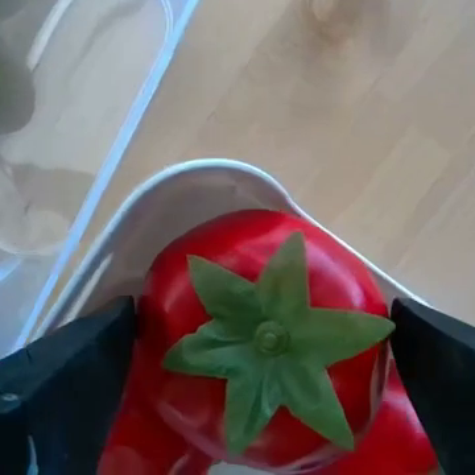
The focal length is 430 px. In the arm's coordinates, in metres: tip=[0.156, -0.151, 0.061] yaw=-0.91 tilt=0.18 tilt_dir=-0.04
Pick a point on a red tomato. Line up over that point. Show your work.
Red tomato: at (236, 242)
Going straight down, the gripper lands at: (249, 316)
Gap right in the picture ≈ -0.006 m
Gap up in the picture ≈ 0.022 m
Picture right, in the arm's axes = (cos(yaw), sin(yaw)) = (cos(-0.91), sin(-0.91)) = (0.614, -0.790)
Picture up, in the arm's axes = (-sin(yaw), cos(yaw)) = (0.790, 0.614)
Move = gap right × picture right + gap up × picture up = -0.006 × (0.614, -0.790) + 0.022 × (0.790, 0.614) = (0.014, 0.018) m
New position = tip + move = (0.156, -0.151) + (0.014, 0.018) = (0.170, -0.133) m
Length of the move = √(0.014² + 0.018²) = 0.023 m
Lined up before the move (within 0.02 m)? 0.023 ≥ 0.02, so no
